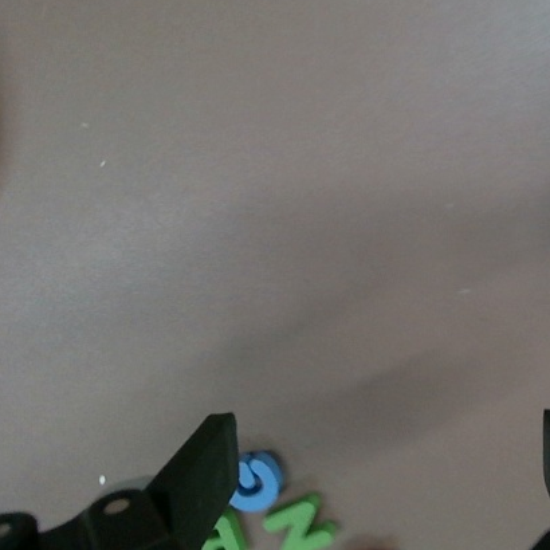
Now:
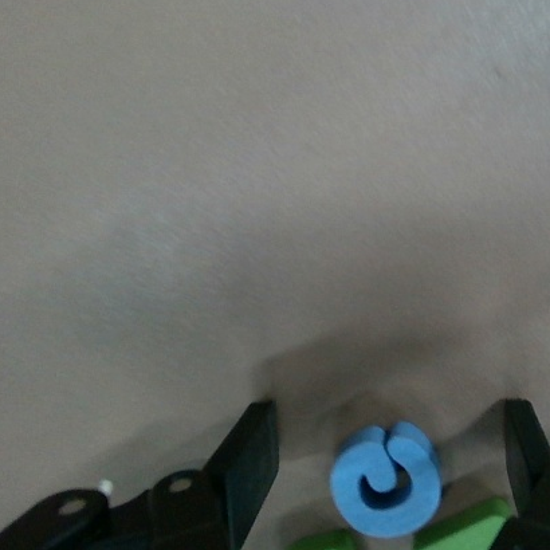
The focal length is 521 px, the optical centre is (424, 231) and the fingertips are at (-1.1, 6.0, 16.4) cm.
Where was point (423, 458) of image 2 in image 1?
[267, 471]
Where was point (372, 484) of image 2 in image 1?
[241, 483]
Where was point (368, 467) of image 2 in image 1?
[239, 474]
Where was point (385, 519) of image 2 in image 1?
[249, 502]
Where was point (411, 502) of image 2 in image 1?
[262, 493]
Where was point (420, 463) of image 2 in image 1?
[266, 473]
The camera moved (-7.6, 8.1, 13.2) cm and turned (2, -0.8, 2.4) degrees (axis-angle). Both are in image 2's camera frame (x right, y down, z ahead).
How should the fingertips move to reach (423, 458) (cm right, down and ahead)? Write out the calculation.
In image 1: (267, 471)
Lens distortion: small
With the camera's turn undone = (267, 471) rotated by (-2, 0.8, -2.4) degrees = (283, 499)
Shift in x = 283 - 423 = -140 px
Pixels from centre = 283 - 424 = -141 px
Depth = (focal length · move right - pixels from centre · move ahead) / shift = (521 · (-7.6) - (-141) · 13.2) / (-140) = (-3959.6 - (-1861.2)) / (-140) = -2098.4 / (-140) = 15.0 cm
Right of the camera = (x - centre x) · depth / focal length = (423 - 424) · 15.0 / 521 = 0.0 cm
Down from the camera = (y - centre y) · depth / focal length = (458 - 231) · 15.0 / 521 = 6.5 cm
From the fingertips = (right, down, depth) - fingertips = (0.0, 6.5, 15.0) - (-1.1, 6.0, 16.4) = (1.1, 0.5, -1.4) cm
If I closed now, would that point be between the fingertips? yes
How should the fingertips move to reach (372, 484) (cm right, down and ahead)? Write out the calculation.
In image 1: (241, 483)
Lens distortion: small
With the camera's turn undone = (241, 483) rotated by (-2, 0.8, -2.4) degrees = (257, 512)
Shift in x = 257 - 372 = -115 px
Pixels from centre = 257 - 424 = -167 px
Depth = (focal length · move right - pixels from centre · move ahead) / shift = (521 · (-7.6) - (-167) · 13.2) / (-115) = (-3959.6 - (-2204.4)) / (-115) = -1755.2 / (-115) = 15.3 cm
Right of the camera = (x - centre x) · depth / focal length = (372 - 424) · 15.3 / 521 = -1.5 cm
Down from the camera = (y - centre y) · depth / focal length = (484 - 231) · 15.3 / 521 = 7.4 cm
From the fingertips = (right, down, depth) - fingertips = (-1.5, 7.4, 15.3) - (-1.1, 6.0, 16.4) = (-0.4, 1.4, -1.1) cm
If I closed now, would that point be between the fingertips? maybe
